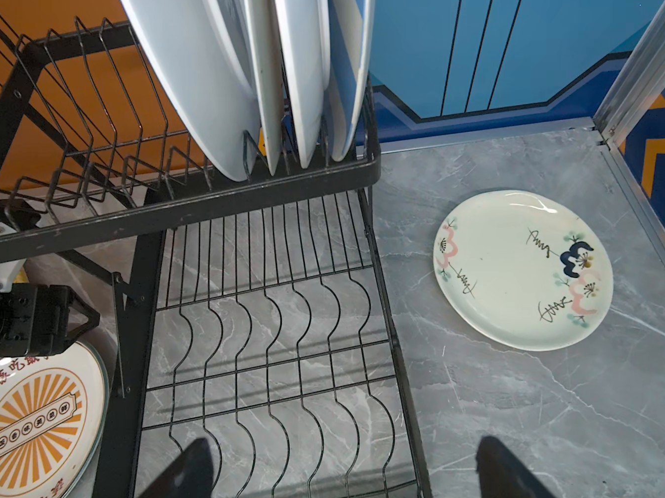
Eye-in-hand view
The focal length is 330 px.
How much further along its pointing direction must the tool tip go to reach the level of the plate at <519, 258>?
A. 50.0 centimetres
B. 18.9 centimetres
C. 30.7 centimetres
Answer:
C
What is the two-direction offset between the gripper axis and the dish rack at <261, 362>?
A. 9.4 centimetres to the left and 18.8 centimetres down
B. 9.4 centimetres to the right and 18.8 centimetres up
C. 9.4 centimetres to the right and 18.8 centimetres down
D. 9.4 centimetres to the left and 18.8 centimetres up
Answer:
A
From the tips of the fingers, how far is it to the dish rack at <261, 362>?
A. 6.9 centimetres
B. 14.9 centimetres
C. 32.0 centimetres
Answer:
C
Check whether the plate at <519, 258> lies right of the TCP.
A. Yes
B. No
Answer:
A
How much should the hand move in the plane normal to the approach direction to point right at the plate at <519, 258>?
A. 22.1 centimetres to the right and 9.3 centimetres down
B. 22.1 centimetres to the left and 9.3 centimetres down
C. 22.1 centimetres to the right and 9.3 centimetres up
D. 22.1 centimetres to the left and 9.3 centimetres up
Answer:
A
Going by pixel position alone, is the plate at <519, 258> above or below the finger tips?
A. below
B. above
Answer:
B
